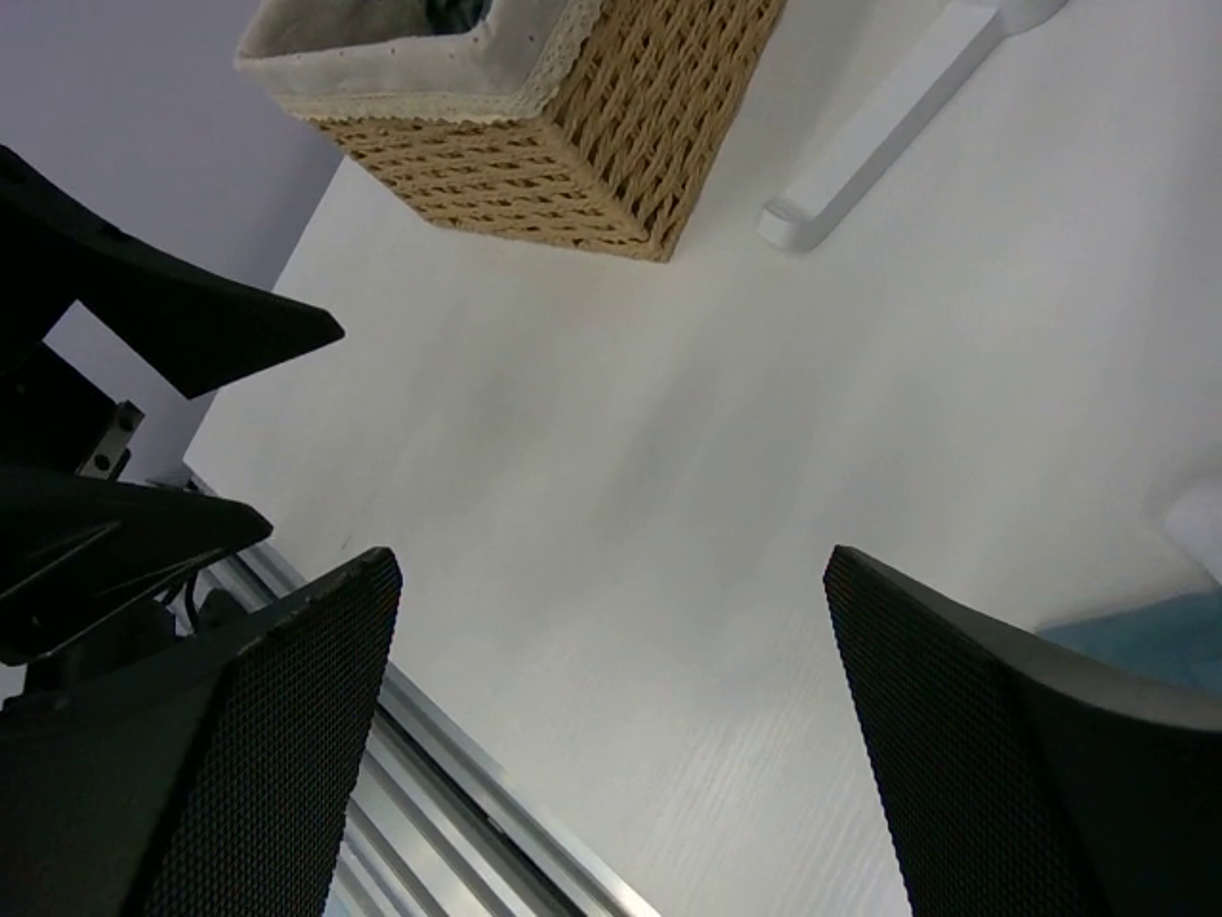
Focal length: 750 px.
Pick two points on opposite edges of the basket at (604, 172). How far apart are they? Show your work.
Real size: about 27.2 cm
Edges: (323, 130), (726, 130)
Size in pixels = 726 - 323 = 403 px
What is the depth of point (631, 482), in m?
0.43
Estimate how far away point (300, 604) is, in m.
0.11
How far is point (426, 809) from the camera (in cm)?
44.2
